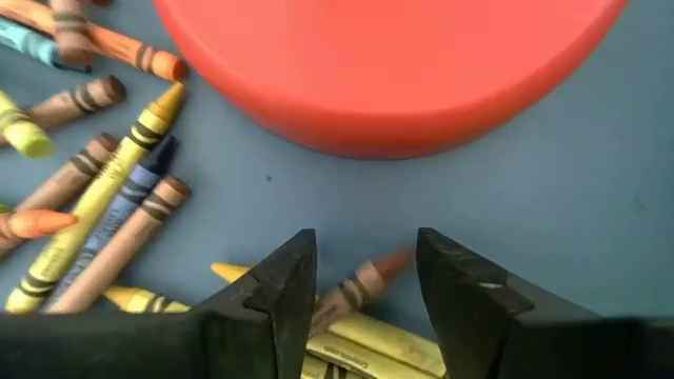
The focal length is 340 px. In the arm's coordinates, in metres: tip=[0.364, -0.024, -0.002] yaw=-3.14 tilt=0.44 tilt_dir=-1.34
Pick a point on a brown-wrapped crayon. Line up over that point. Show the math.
Brown-wrapped crayon: pixel (362, 284)
Where the gripper would land: (371, 247)
Offset right in the image ≈ -0.002 m
Offset up in the image ≈ -0.011 m
Image right, in the arm's axes = (cos(yaw), sin(yaw)) = (cos(-3.14), sin(-3.14)) = (-1.000, -0.002)
Image up, in the arm's axes = (-sin(yaw), cos(yaw)) = (0.002, -1.000)
Move = offset right × image right + offset up × image up = -0.002 × (-1.000, -0.002) + (-0.011) × (0.002, -1.000) = (0.002, 0.011) m
Target = tip + move = (0.364, -0.024) + (0.002, 0.011) = (0.366, -0.013) m
Length of the move = √(0.002² + 0.011²) = 0.011 m
Lined up before the move (within 0.02 m)? 0.011 < 0.02, so yes
